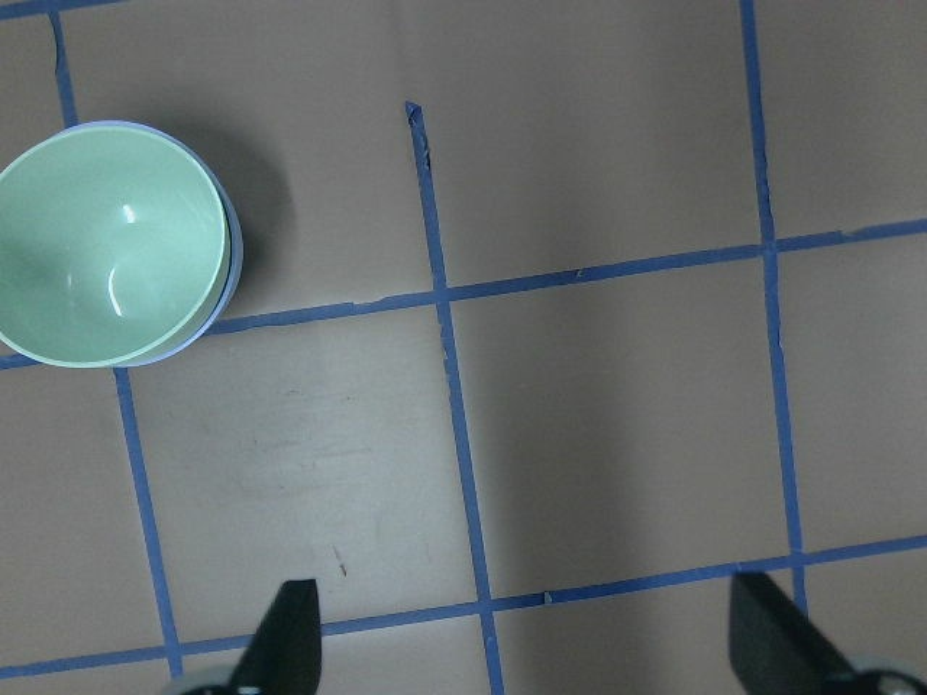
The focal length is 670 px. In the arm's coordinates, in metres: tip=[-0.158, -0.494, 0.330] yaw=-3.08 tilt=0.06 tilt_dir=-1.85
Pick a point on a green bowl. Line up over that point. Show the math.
Green bowl: pixel (113, 228)
Where the gripper would land: (478, 403)
Gap right in the image ≈ -0.250 m
Gap up in the image ≈ 0.133 m
Image right, in the arm's axes = (cos(yaw), sin(yaw)) = (cos(-3.08), sin(-3.08)) = (-0.998, -0.062)
Image up, in the arm's axes = (-sin(yaw), cos(yaw)) = (0.062, -0.998)
Move = gap right × image right + gap up × image up = -0.250 × (-0.998, -0.062) + 0.133 × (0.062, -0.998) = (0.258, -0.117) m
Target = tip + move = (-0.158, -0.494) + (0.258, -0.117) = (0.100, -0.611) m
Distance to move = √(0.258² + (-0.117)²) = 0.283 m
Already lined up (within 0.02 m)? 0.283 ≥ 0.02, so no
